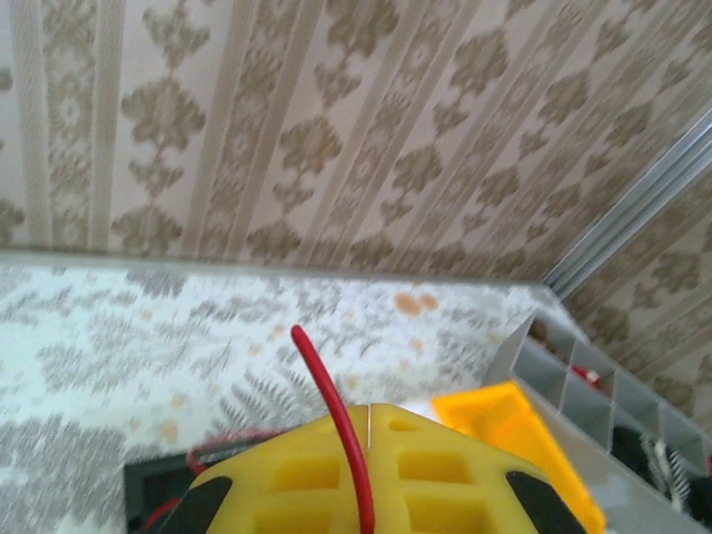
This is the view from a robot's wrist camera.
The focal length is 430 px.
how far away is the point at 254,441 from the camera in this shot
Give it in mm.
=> 297 mm.
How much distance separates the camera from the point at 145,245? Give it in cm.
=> 47.7 cm.
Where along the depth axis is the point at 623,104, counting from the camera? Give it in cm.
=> 55.2 cm.
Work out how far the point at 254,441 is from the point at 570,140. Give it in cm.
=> 53.1 cm.
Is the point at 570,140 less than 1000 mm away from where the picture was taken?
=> Yes.
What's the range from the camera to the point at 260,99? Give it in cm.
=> 39.8 cm.
